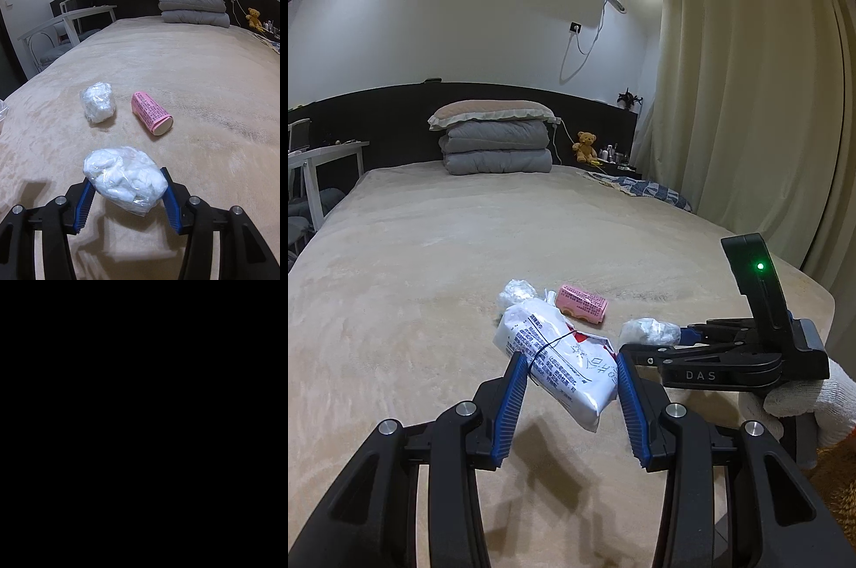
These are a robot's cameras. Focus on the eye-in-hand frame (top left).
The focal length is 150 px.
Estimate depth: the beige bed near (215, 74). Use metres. 0.265
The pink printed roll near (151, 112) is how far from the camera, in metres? 0.181
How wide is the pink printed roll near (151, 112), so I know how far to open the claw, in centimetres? 3.1
